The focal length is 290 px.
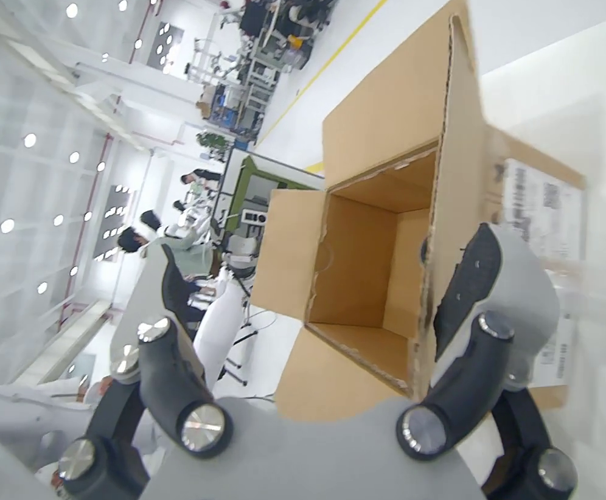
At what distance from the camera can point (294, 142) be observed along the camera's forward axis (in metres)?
3.506

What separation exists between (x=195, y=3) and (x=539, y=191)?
7299 millimetres

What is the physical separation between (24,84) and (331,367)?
573.3 centimetres

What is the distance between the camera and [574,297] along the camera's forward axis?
0.846 ft

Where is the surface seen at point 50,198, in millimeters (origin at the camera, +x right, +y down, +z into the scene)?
(-4386, -882, 5124)

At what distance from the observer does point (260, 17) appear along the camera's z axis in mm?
3525

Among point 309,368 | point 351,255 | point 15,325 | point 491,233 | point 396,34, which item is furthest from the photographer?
point 15,325

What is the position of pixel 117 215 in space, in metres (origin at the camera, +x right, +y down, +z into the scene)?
(-3.804, -0.710, 6.119)

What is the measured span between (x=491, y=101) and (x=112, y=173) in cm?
719.8

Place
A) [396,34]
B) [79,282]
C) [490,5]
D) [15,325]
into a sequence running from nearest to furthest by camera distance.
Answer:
1. [490,5]
2. [396,34]
3. [15,325]
4. [79,282]

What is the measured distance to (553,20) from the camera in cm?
83.8

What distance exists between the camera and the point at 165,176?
6025mm

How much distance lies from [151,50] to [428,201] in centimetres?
697.3

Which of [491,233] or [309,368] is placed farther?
[309,368]

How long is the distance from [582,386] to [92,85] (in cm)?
648.8

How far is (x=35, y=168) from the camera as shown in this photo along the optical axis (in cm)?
456.2

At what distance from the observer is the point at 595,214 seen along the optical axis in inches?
9.95

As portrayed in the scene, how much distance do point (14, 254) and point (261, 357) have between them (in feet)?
14.572

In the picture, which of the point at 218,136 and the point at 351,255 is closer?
the point at 351,255

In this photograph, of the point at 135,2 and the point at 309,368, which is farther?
the point at 135,2

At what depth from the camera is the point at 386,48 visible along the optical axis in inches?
74.98

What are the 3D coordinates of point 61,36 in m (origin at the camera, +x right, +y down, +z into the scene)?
(-3.471, -3.015, 3.901)

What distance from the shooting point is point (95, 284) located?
5.955 meters
